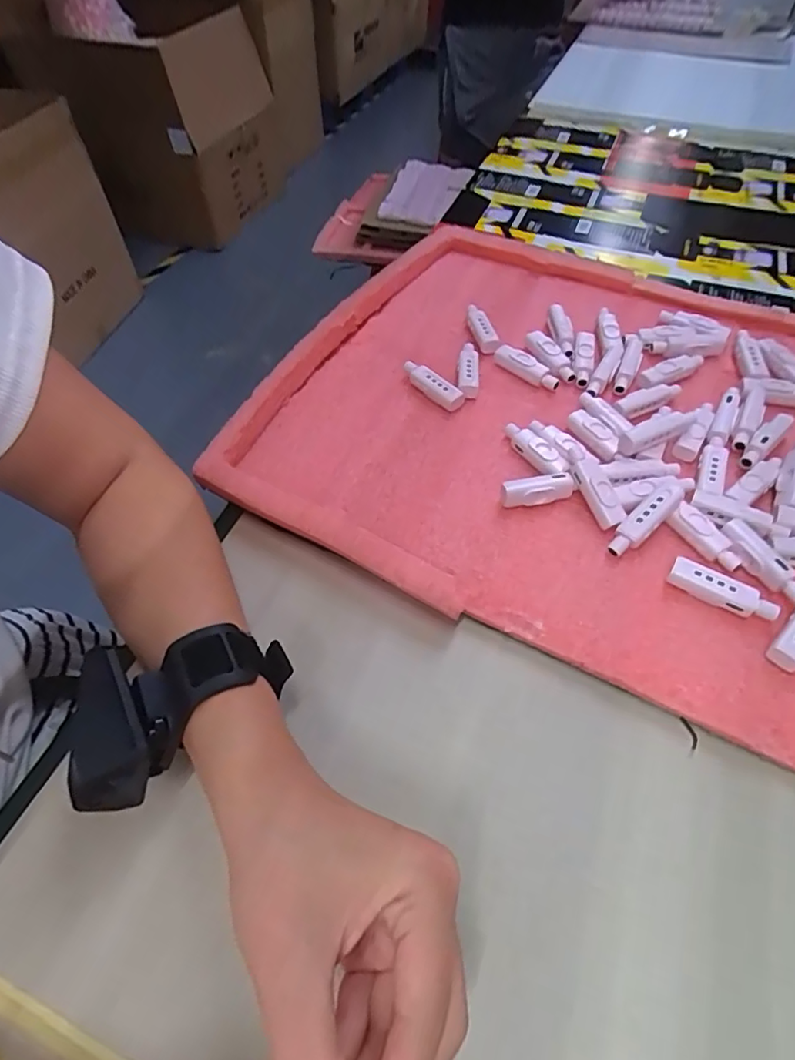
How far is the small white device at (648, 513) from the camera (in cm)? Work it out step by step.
Endpoints: (685, 481), (613, 555)
True size ≈ 6.2 cm
Size in pixels = sqrt((685 - 613)^2 + (555 - 481)^2) = 103 px
Focal length ≈ 560 px
Distance = focal length * true size / size in pixels = 560 * 6.2 / 103 = 33.7 cm
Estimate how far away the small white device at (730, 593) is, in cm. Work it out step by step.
Endpoints: (670, 569), (778, 617)
True size ≈ 6.6 cm
Size in pixels = sqrt((778 - 670)^2 + (617 - 569)^2) = 118 px
Distance = focal length * true size / size in pixels = 560 * 6.6 / 118 = 31.3 cm
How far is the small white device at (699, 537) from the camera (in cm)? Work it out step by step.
Endpoints: (675, 510), (738, 568)
True size ≈ 5.1 cm
Size in pixels = sqrt((738 - 675)^2 + (568 - 510)^2) = 86 px
Distance = focal length * true size / size in pixels = 560 * 5.1 / 86 = 33.2 cm
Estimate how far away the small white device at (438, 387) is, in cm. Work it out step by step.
Endpoints: (403, 366), (461, 406)
True size ≈ 5.3 cm
Size in pixels = sqrt((461 - 403)^2 + (406 - 366)^2) = 70 px
Distance = focal length * true size / size in pixels = 560 * 5.3 / 70 = 42.4 cm
